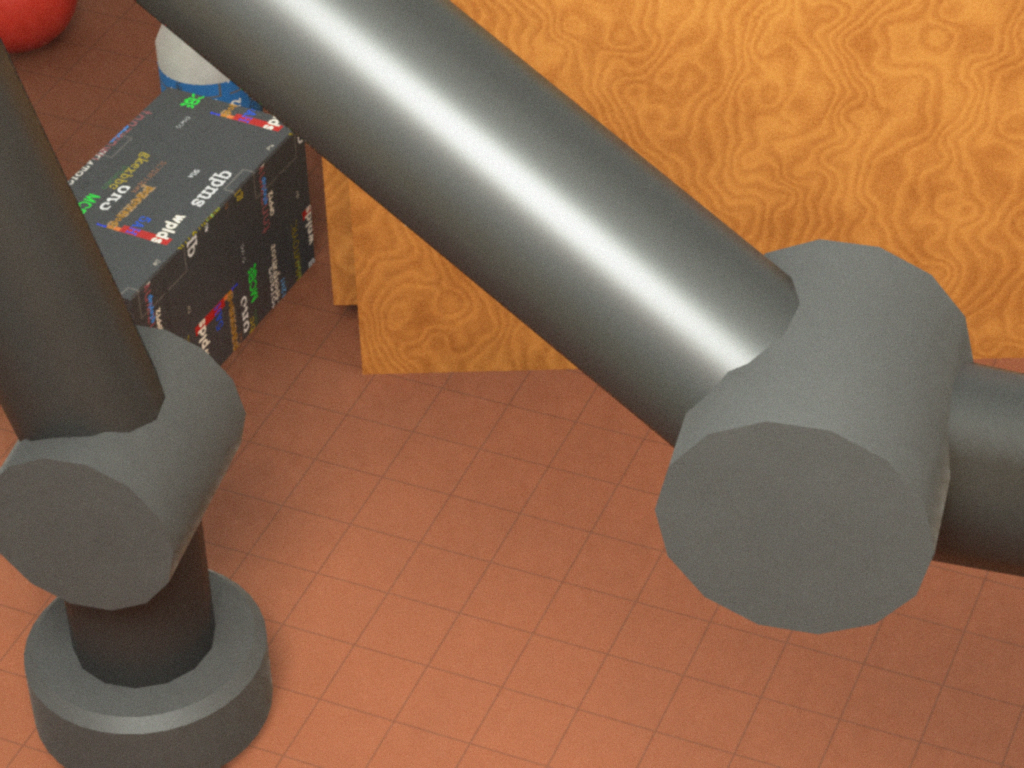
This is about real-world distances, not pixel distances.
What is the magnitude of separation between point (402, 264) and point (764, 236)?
5.60 inches

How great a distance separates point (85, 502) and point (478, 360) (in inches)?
10.91

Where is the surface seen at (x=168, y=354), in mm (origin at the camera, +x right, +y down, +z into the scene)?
(-112, -10, 864)

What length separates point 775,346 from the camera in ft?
1.989

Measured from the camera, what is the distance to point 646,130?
100.6 cm

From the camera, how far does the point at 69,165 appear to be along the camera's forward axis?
3.933ft

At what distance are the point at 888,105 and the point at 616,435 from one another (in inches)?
6.59

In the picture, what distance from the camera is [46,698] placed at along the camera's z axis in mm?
898

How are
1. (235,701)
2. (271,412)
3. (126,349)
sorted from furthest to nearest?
(271,412) → (235,701) → (126,349)

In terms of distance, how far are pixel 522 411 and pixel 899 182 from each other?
0.174 metres

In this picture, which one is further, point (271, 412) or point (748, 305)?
point (271, 412)

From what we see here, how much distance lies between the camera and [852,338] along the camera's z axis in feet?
1.986

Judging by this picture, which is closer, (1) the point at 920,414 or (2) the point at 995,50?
(1) the point at 920,414

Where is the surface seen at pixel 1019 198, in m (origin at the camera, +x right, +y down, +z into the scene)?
(0.196, -0.072, 1.028)

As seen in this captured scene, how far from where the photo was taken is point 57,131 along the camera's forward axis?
1220 mm

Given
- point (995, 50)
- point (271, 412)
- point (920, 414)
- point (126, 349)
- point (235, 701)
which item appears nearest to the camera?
point (920, 414)

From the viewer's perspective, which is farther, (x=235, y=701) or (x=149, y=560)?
(x=235, y=701)

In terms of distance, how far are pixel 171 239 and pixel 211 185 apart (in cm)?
3.8

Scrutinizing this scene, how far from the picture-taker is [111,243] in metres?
1.030

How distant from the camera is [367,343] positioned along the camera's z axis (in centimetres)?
106.9

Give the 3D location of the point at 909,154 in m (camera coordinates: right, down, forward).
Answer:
(0.152, -0.088, 1.014)

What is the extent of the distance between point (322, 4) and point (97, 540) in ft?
0.889

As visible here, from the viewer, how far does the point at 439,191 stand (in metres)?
0.621
